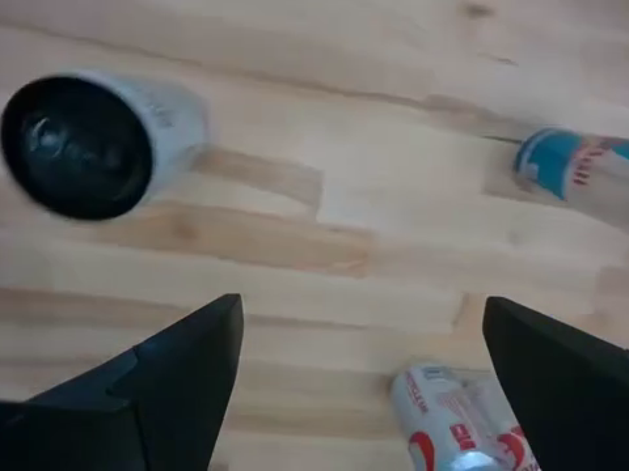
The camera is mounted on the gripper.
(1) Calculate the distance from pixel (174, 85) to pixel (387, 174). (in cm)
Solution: My estimate is 16.8 centimeters.
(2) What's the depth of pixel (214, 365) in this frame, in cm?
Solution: I'd estimate 8.5 centimeters.
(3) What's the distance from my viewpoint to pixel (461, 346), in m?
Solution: Approximately 0.390 meters.
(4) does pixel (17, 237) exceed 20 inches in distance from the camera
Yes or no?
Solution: no
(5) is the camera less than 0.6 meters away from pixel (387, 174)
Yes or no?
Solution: yes
